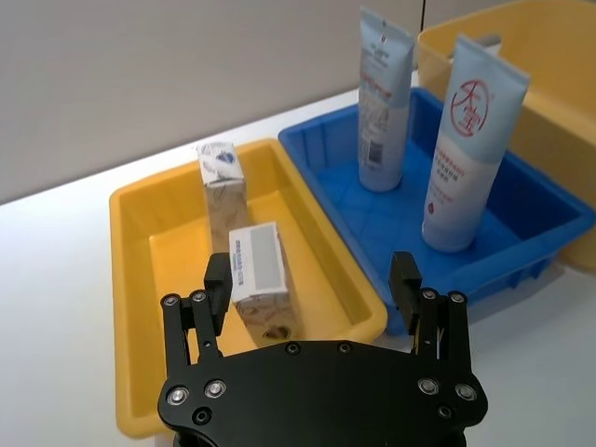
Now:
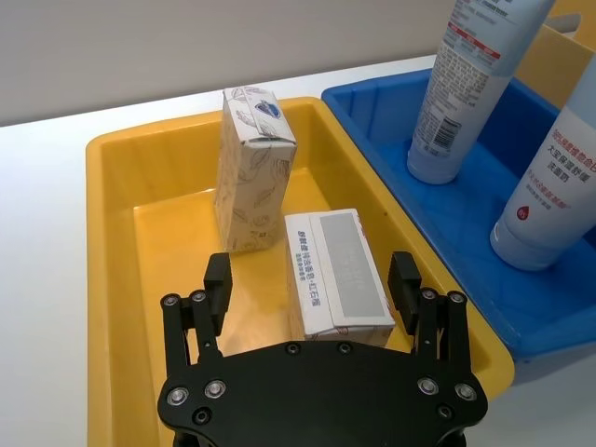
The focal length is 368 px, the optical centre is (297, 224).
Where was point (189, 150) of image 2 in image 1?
[183, 190]
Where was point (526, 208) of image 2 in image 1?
[431, 204]
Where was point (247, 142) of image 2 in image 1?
[208, 184]
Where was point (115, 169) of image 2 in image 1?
[131, 211]
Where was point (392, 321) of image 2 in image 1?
[286, 290]
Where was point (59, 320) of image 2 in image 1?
[101, 323]
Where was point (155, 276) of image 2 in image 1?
[166, 286]
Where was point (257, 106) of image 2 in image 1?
[217, 157]
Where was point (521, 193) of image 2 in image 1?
[429, 192]
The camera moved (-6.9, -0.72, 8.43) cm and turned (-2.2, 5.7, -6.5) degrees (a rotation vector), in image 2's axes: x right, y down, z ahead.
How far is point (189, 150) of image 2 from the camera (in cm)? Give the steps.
In image 1: (183, 190)
Lens distortion: small
Without the rotation = (183, 190) rotated by (2.2, -5.7, 6.5) degrees = (147, 159)
Shift in x = 147 − 189 = -42 px
Pixels from centre = 147 − 297 = -150 px
Depth = (focal length × move right − pixels from centre × move ahead) / shift = (368 × (-6.9) − (-150) × 8.43) / (-42) = (-2539.2 − (-1264.5)) / (-42) = -1274.7 / (-42) = 30.4 cm
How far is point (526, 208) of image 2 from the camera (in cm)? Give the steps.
In image 1: (431, 204)
Lens distortion: small
Without the rotation = (431, 204) rotated by (2.2, -5.7, 6.5) degrees = (393, 203)
Shift in x = 393 − 526 = -133 px
Pixels from centre = 393 − 297 = 96 px
Depth = (focal length × move right − pixels from centre × move ahead) / shift = (368 × (-6.9) − 96 × 8.43) / (-133) = (-2539.2 − 809.28) / (-133) = -3348.48 / (-133) = 25.2 cm
